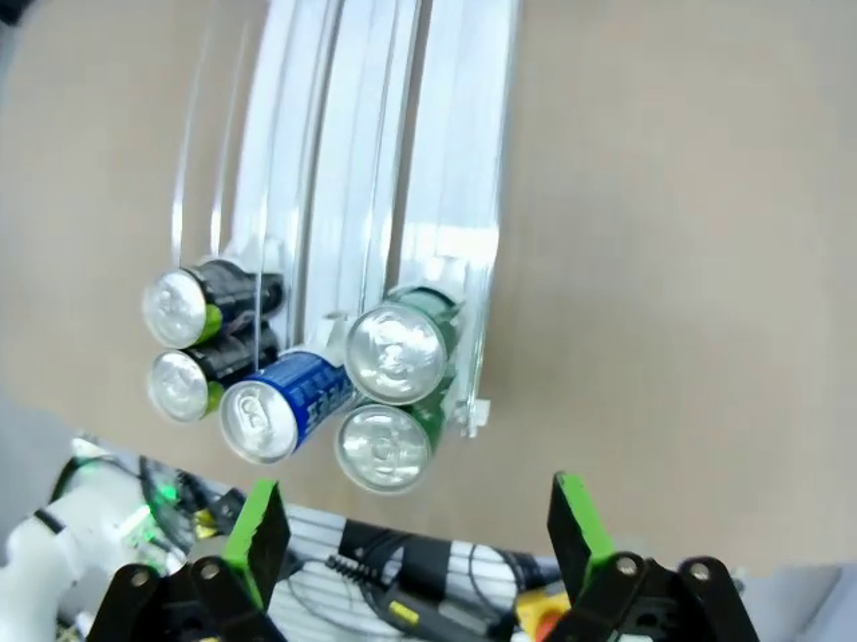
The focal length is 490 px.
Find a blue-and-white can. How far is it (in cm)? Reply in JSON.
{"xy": [275, 408], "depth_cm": 25.7}
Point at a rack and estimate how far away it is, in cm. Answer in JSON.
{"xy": [362, 199], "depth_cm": 36.5}
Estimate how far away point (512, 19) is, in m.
0.320
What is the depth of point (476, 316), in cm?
36.5
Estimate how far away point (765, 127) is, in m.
0.301
